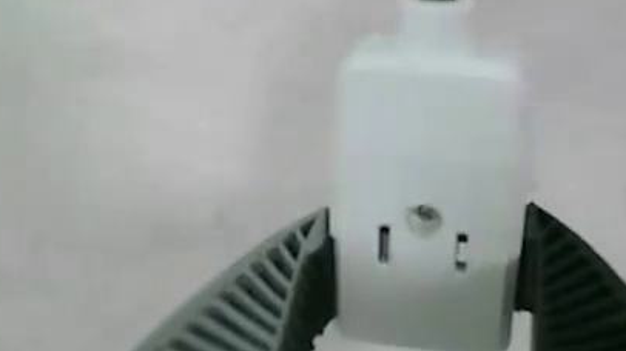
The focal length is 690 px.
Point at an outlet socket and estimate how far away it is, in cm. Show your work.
Location: (427, 182)
Edges: (426, 350), (435, 0)
Size in the image = √((435 − 426)² + (350 − 0)²) = 350 px
Real size ≈ 5.4 cm
Depth = focal length × real size ÷ size in the image = 690 × 5.4 ÷ 350 = 10.6 cm
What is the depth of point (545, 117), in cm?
13.8
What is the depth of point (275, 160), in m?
0.143
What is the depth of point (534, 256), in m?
0.111
